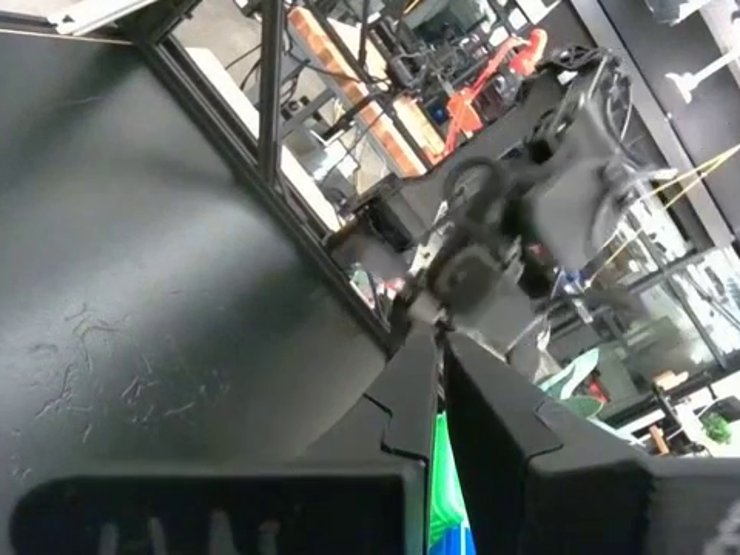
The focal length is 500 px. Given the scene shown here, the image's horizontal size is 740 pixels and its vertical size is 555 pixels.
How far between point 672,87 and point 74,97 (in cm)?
409.9

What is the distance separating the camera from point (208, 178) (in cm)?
58.1

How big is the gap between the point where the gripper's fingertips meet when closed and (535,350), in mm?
303

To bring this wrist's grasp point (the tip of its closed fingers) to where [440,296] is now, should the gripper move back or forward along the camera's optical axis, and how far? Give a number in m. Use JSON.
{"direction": "forward", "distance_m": 0.262}

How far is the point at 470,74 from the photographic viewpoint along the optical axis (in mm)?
1758

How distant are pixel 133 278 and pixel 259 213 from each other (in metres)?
0.238

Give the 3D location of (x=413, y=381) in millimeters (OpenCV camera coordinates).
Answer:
(7, 17, 81)

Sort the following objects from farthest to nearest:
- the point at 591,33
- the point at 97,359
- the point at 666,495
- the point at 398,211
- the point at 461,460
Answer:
the point at 591,33
the point at 398,211
the point at 97,359
the point at 461,460
the point at 666,495

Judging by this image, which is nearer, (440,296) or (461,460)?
(461,460)

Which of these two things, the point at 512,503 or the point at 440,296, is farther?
the point at 440,296

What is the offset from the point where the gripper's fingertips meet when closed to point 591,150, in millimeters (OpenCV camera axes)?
(141, -109, 245)

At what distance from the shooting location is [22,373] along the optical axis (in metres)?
0.304

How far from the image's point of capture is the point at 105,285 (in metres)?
0.387

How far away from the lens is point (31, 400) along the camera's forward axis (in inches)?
11.82

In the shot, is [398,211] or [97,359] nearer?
[97,359]

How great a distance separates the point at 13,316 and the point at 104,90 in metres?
0.292

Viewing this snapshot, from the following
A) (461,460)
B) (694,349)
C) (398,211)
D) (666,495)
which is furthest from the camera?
(694,349)

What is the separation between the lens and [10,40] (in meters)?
0.447

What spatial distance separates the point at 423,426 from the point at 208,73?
29.38 inches

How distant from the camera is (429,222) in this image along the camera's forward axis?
0.623 m

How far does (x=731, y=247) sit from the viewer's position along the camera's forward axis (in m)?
3.724

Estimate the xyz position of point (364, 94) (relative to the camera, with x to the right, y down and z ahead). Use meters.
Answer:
(-0.014, -0.549, 1.526)

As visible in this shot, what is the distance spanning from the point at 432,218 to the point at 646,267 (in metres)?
3.985

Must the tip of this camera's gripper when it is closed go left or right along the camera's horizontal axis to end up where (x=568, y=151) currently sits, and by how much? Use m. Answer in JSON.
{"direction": "right", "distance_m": 0.122}

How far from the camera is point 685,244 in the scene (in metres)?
3.830

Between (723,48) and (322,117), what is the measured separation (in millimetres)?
2894

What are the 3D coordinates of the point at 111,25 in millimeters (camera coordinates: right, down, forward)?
(-292, -286, 590)
